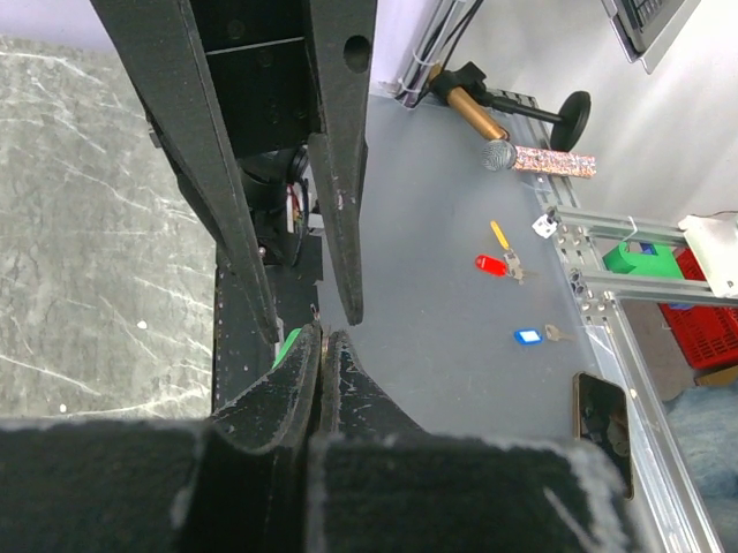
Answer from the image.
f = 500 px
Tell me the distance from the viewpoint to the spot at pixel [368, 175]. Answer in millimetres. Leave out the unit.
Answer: 724
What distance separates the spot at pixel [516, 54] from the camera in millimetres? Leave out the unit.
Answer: 1002
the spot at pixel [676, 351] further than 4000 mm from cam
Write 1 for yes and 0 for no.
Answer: 0
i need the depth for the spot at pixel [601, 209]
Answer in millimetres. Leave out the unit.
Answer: 1563
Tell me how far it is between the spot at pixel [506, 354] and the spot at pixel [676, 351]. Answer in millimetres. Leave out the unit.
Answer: 1614
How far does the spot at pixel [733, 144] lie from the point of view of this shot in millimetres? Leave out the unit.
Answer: 1432
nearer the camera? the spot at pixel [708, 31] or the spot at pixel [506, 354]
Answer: spot at pixel [506, 354]
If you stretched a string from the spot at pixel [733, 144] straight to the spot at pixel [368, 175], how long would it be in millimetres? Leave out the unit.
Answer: 1270
